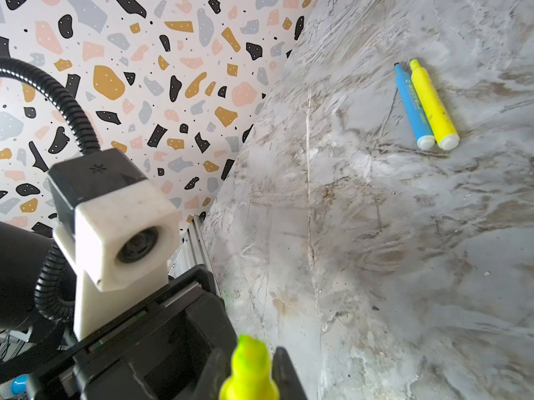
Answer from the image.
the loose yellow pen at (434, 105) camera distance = 26cm
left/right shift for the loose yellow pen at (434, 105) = 18cm to the right
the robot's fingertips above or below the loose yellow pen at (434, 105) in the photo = below
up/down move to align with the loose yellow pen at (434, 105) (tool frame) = 4cm up
